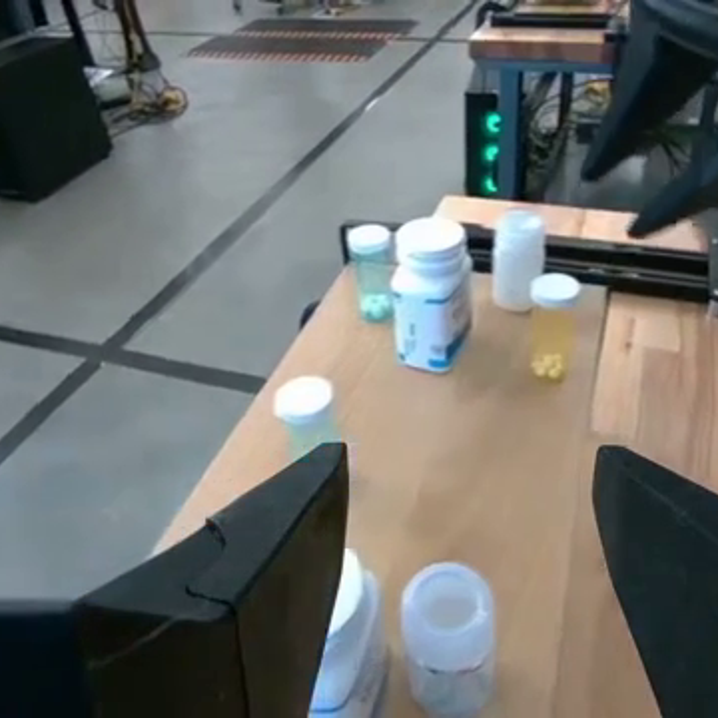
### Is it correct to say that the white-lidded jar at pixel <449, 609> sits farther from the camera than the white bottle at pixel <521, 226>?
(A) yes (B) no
B

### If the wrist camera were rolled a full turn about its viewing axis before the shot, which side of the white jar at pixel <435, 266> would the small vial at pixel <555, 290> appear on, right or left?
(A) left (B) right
B

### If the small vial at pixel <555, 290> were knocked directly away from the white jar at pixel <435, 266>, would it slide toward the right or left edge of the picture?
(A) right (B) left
A

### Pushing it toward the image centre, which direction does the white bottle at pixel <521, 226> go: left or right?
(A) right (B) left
B

